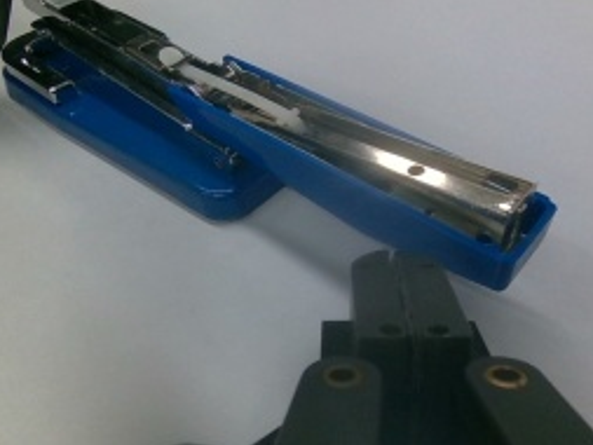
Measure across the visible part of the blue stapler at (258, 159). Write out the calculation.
Physical size ~ 4.5 cm
Opposite edges: (233, 218), (291, 83)
Size in pixels = sqrt((291 - 233)**2 + (218 - 83)**2) = 147 px
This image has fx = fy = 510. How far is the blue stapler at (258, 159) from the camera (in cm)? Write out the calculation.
Depth = focal length * physical size / size in pixels = 510 * 4.5 / 147 = 15.6 cm
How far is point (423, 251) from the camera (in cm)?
12.1
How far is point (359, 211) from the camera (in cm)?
13.0
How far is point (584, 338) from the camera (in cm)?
13.5
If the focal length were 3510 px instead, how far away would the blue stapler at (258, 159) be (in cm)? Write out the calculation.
Depth = focal length * physical size / size in pixels = 3510 * 4.5 / 147 = 107.4 cm
